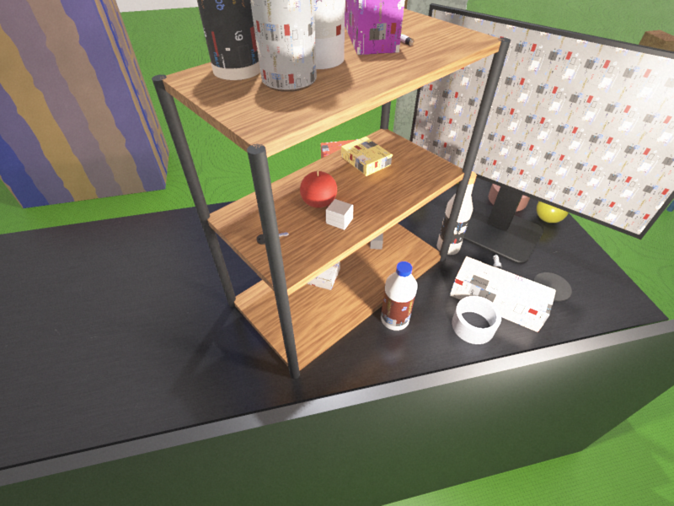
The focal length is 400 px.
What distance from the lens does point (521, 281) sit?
2.916 ft

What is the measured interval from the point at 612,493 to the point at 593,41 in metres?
1.26

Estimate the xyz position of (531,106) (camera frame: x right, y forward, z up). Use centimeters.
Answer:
(41.2, 84.5, 31.0)

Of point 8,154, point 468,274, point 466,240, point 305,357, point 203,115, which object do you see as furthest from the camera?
point 8,154

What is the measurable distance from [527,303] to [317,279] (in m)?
0.46

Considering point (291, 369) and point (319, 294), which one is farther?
point (319, 294)

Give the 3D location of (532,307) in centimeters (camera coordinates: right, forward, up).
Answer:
(41.2, 84.1, -11.5)

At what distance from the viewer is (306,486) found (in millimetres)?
835

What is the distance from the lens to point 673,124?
717mm

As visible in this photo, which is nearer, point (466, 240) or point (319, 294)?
point (319, 294)

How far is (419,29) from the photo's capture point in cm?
67.6

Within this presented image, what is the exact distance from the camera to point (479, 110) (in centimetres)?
72.7

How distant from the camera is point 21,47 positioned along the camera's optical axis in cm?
159.4

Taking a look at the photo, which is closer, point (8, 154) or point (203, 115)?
point (203, 115)

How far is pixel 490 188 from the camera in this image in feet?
3.88

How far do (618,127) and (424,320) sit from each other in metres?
0.54

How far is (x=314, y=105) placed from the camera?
19.34 inches

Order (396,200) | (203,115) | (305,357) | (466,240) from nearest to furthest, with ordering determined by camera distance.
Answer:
1. (203,115)
2. (396,200)
3. (305,357)
4. (466,240)

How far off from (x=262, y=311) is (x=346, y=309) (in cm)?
19.0

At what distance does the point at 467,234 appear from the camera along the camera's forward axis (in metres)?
1.07

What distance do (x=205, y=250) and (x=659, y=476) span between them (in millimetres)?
1523

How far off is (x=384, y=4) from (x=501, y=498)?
1.32 m

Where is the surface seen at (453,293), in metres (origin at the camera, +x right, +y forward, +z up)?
(0.274, 0.934, -0.096)
